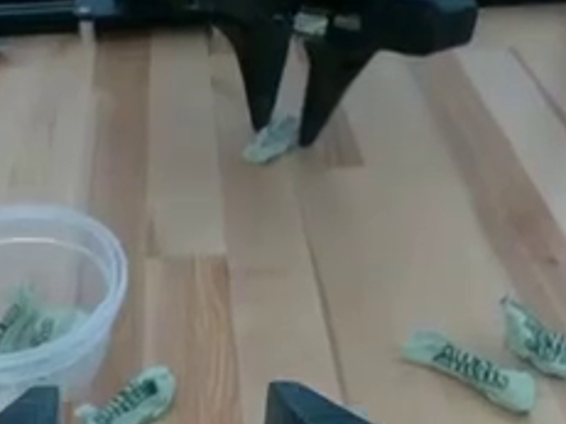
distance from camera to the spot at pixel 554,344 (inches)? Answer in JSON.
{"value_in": 15.0}
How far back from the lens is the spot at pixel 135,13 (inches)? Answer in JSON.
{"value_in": 25.5}
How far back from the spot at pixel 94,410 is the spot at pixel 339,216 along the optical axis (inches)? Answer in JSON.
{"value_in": 5.5}
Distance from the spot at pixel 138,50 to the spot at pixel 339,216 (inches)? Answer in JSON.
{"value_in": 10.2}
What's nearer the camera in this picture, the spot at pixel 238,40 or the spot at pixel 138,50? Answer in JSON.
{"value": "spot at pixel 238,40"}
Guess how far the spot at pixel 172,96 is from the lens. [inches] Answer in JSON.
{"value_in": 22.6}
